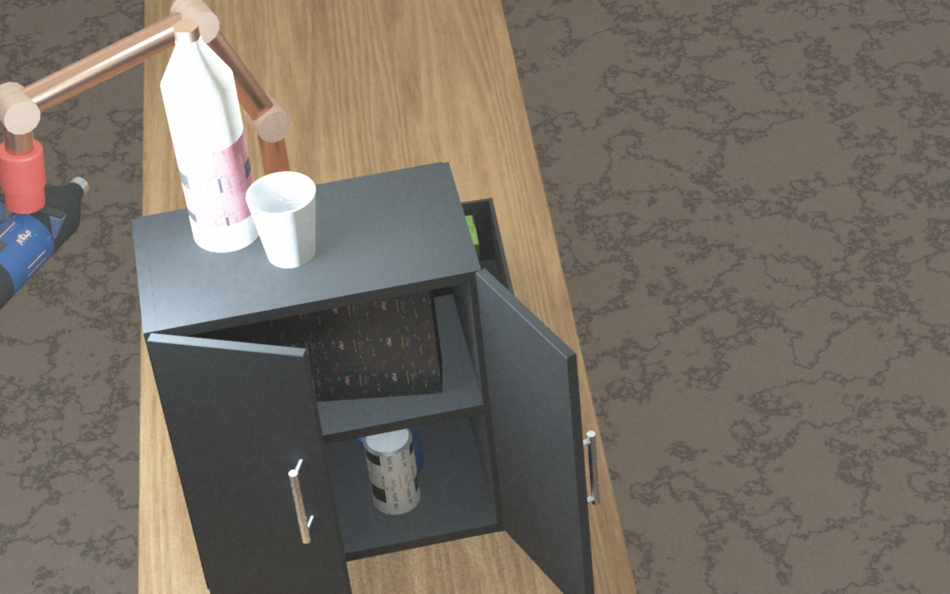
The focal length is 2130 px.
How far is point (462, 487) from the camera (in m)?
2.966
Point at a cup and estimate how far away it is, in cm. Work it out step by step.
Position in the image: (285, 217)
Edge pixels: (280, 172), (280, 266)
Size in the image = 266 − 172 = 94 px
True size ≈ 11.7 cm
Depth = focal length × true size ÷ size in the image = 2130 × 11.7 ÷ 94 = 265.1 cm
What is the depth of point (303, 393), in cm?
256.9
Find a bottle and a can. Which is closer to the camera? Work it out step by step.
Bottle: pixel (35, 237), depth ≈ 321.8 cm
Can: pixel (392, 471), depth ≈ 287.6 cm
Comparison: 287.6 < 321.8
Closer: can
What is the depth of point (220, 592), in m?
2.864
